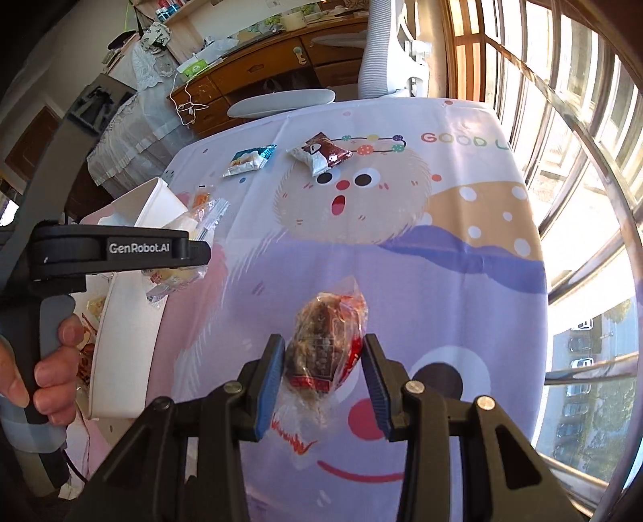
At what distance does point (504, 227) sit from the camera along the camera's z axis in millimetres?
171

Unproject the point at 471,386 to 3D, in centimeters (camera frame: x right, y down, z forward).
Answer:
(10.6, 7.8, 13.8)

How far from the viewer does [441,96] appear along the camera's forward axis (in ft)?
1.919

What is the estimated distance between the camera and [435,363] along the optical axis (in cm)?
15.5

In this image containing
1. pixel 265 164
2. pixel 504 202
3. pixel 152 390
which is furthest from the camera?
pixel 265 164

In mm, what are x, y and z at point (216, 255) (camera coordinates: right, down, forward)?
(-123, -25, 267)

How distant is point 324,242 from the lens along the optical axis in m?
0.225

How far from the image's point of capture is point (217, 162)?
0.365 metres

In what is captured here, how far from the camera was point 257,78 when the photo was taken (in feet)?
2.642

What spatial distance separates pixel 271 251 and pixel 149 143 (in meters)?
1.601

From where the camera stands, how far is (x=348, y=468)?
142 millimetres

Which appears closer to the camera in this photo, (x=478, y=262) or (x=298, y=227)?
(x=478, y=262)

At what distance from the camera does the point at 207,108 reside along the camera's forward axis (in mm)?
969

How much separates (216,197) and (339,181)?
0.184 meters

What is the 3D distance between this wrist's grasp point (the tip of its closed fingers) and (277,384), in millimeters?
41

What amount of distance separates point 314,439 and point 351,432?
0.031 meters

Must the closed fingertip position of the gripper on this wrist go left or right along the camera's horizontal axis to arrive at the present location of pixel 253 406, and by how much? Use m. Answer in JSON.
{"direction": "left", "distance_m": 0.024}

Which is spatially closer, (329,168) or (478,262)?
(478,262)

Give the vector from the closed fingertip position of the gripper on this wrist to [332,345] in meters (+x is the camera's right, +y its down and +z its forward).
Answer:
(0.003, -0.007, -0.028)

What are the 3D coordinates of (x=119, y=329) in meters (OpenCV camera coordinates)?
(-0.223, 0.058, 0.197)

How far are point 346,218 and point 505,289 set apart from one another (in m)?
0.156

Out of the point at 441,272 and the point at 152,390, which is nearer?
the point at 441,272

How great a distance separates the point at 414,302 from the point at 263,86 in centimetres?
155.6

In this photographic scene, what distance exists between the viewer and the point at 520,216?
0.169 meters

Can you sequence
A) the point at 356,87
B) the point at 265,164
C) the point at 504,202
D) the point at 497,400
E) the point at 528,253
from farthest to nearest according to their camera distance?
the point at 356,87
the point at 265,164
the point at 504,202
the point at 528,253
the point at 497,400

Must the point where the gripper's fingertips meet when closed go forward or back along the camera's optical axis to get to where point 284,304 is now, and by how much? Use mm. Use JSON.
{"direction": "forward", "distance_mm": 83}

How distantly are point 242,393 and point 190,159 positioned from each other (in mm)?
519
